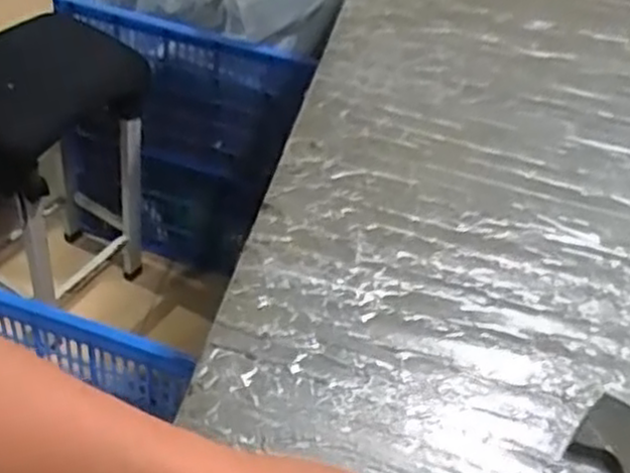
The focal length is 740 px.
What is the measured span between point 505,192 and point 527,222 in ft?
0.151

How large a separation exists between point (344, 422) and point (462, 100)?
0.483m

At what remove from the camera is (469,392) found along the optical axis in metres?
0.692

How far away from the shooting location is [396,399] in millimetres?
671

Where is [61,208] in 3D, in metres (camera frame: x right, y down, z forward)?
(-0.586, -0.071, 1.680)

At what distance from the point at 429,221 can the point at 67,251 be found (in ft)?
3.868

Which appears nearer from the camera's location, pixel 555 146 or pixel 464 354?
pixel 464 354

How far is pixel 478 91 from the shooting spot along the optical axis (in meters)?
0.990

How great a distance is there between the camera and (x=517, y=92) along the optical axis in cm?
99.8

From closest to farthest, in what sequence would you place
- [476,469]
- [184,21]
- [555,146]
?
[476,469]
[555,146]
[184,21]

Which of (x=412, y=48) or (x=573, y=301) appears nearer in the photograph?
(x=573, y=301)

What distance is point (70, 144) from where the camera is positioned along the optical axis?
153.1cm

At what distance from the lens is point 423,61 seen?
1.033m

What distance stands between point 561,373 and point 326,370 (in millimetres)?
215

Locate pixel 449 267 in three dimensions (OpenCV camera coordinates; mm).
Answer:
(128, 35, 791)

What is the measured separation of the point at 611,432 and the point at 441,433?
0.448 feet

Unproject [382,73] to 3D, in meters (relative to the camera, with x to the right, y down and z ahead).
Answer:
(0.074, -0.196, 0.994)

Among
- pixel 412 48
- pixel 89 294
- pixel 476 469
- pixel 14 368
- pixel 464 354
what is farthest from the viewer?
pixel 89 294

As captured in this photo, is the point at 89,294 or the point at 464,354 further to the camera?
the point at 89,294

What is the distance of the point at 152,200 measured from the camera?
64.38 inches

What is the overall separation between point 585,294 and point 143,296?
3.732ft

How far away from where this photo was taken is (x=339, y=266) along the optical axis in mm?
763

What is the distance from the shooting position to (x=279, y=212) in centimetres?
81.1
